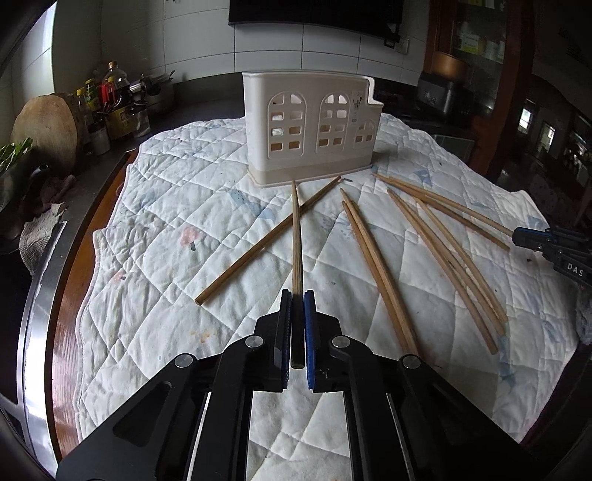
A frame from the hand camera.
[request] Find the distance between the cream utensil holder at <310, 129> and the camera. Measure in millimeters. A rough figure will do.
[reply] 250 millimeters
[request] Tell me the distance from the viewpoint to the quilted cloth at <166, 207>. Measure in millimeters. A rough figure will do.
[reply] 256 millimeters
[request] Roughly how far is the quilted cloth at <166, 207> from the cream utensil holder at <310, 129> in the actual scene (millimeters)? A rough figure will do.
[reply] 204 millimeters
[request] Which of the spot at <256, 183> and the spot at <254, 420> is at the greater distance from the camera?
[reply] the spot at <256, 183>
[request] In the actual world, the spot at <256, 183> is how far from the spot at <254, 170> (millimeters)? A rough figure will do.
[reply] 18 millimeters
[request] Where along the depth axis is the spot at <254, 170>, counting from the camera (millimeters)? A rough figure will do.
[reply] 283 millimeters
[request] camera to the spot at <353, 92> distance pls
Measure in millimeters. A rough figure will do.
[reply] 233 millimeters
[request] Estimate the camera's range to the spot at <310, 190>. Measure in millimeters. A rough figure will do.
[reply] 283 millimeters
